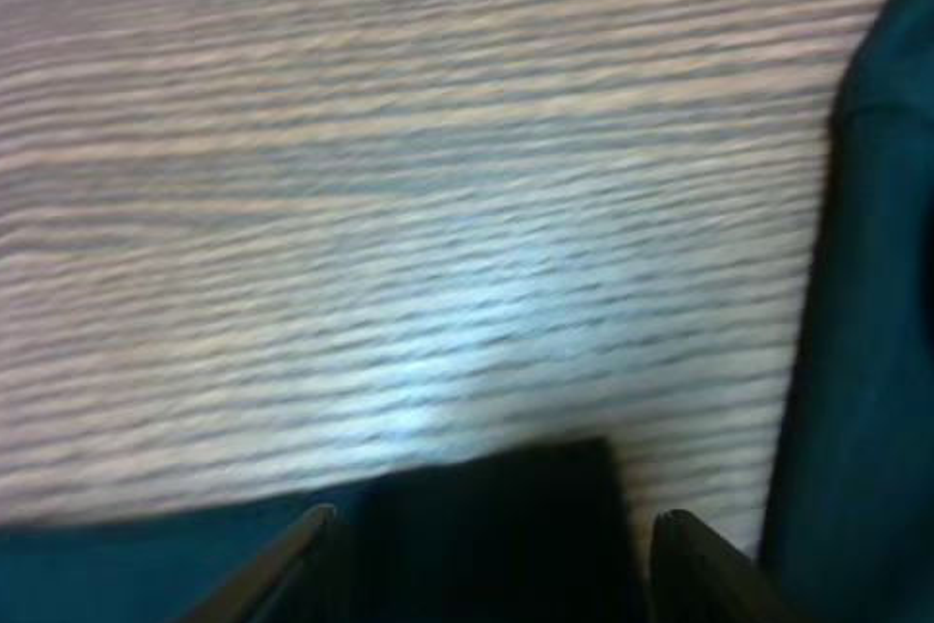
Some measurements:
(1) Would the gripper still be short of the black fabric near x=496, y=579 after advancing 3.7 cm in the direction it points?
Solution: No
